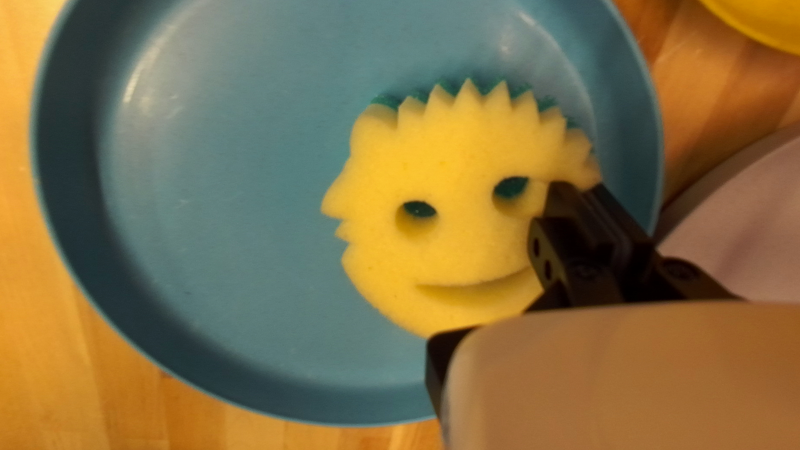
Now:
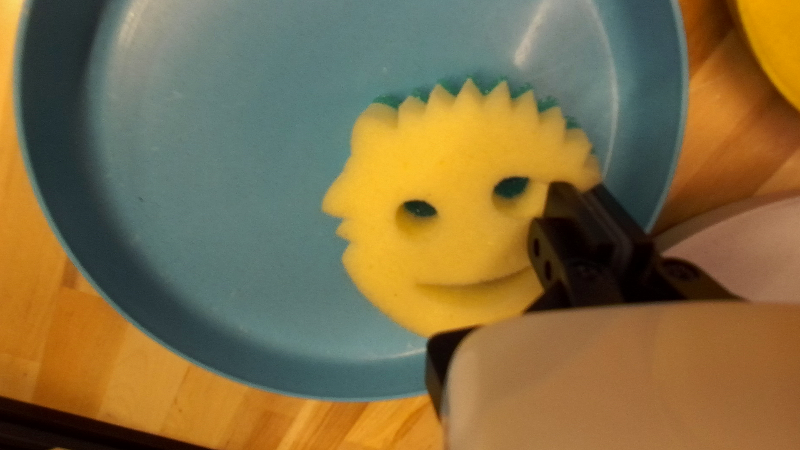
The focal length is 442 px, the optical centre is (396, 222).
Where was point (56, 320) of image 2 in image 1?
[169, 405]
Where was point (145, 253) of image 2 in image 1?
[218, 338]
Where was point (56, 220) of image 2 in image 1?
[142, 338]
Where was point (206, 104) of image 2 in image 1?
[226, 210]
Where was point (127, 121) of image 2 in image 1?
[170, 243]
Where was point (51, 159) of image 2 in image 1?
[123, 292]
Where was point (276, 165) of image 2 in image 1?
[300, 241]
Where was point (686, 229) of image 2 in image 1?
[703, 190]
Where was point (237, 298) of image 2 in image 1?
[304, 354]
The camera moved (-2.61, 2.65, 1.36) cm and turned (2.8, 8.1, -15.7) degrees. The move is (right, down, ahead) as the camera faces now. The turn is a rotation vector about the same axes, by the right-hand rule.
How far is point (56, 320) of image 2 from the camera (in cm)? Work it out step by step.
Same point in image 1: (169, 405)
Lens distortion: small
With the camera's turn undone = (169, 405) rotated by (-2.8, -8.1, 15.7) degrees = (27, 364)
Disparity in y = 364 − 320 = 44 px
Pixels from centre = 364 − 222 = 142 px
Depth = (focal length × move down − pixels from centre × move ahead) / disparity = (442 × 2.65 − 142 × 1.36) / 44 = (1171.3 − 193.12) / 44 = 978.18 / 44 = 22.2 cm
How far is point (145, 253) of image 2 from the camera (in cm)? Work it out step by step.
Same point in image 1: (218, 338)
Lens distortion: small
With the camera's turn undone = (218, 338) rotated by (-2.8, -8.1, 15.7) degrees = (107, 304)
Disparity in y = 304 − 253 = 51 px
Pixels from centre = 304 − 222 = 82 px
Depth = (focal length × move down − pixels from centre × move ahead) / disparity = (442 × 2.65 − 82 × 1.36) / 51 = (1171.3 − 111.52) / 51 = 1059.78 / 51 = 20.8 cm
